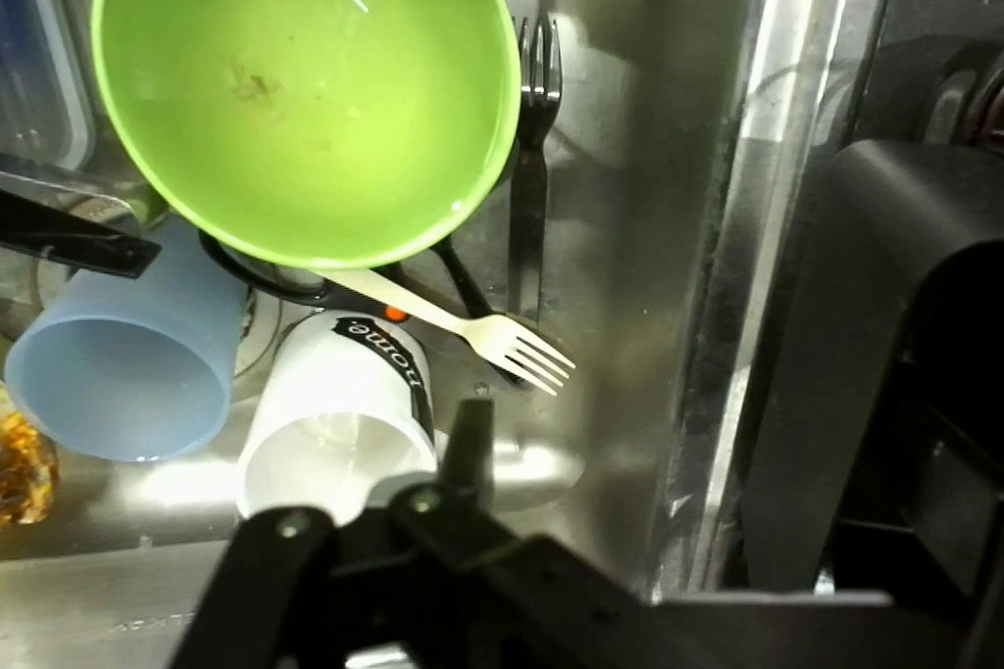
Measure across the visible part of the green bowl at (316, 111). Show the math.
Physical size ≈ 14.0 cm
Edge pixels: (119, 133), (515, 133)
Apparent size = 515 - 119 = 396 px
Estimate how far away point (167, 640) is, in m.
0.342
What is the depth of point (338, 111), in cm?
31.0
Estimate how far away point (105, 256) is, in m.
0.253
